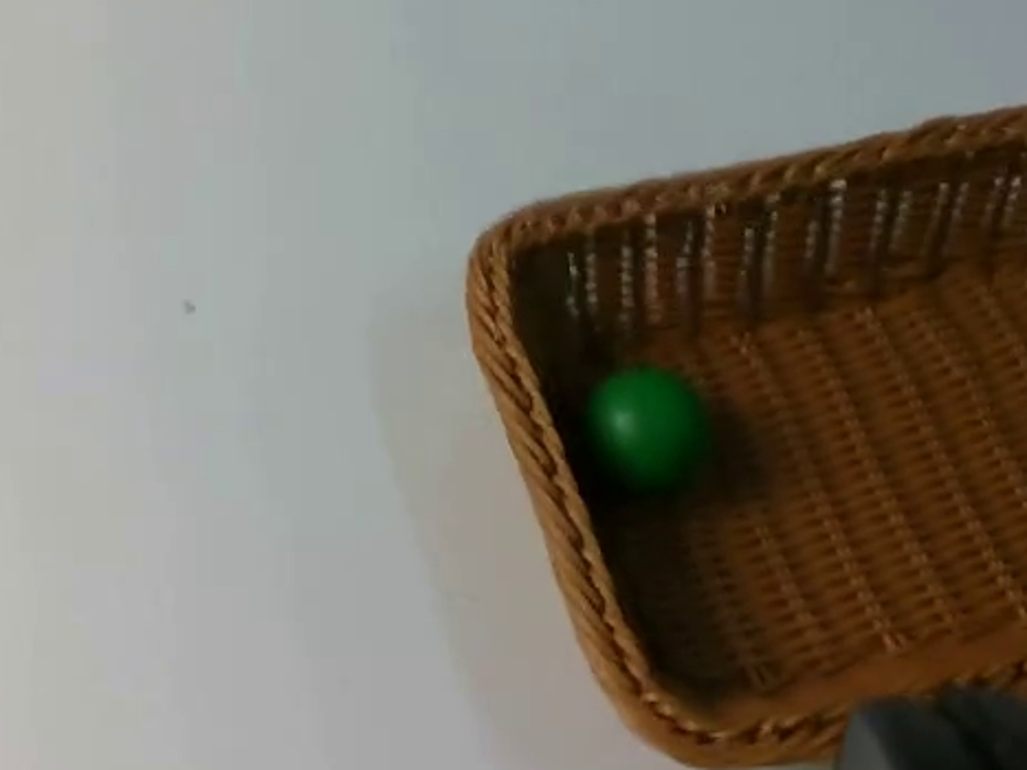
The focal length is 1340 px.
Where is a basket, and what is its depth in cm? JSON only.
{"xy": [524, 412], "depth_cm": 42.8}
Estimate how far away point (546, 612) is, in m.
0.460
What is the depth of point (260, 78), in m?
0.565
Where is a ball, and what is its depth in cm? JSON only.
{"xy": [645, 425], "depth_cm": 45.0}
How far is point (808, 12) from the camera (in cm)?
60.6
